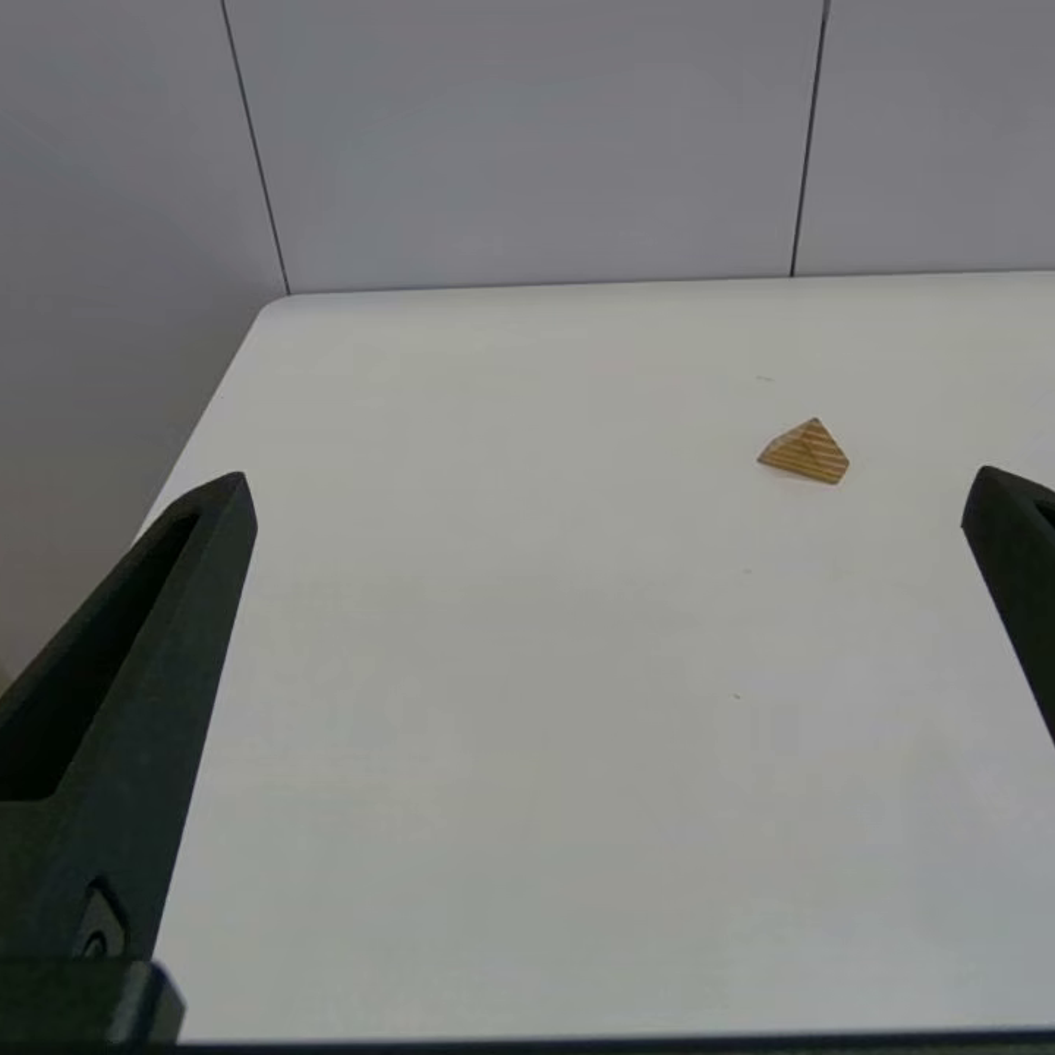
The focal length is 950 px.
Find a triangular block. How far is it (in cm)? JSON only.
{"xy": [805, 452], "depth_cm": 54.6}
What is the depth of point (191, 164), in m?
0.667
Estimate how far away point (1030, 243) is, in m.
0.712
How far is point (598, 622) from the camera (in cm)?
45.3
